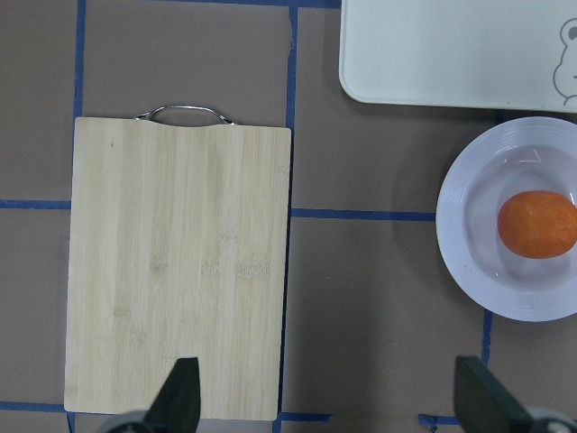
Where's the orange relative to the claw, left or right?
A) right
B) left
A
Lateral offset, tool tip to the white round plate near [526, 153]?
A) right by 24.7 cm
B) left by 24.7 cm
A
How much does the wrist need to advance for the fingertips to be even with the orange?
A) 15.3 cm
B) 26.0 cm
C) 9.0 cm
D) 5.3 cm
B
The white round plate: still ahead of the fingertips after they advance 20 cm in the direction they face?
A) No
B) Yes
B
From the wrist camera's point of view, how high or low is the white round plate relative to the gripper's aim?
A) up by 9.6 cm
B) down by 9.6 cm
A
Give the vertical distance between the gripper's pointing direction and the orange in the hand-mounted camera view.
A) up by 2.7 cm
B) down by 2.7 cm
A
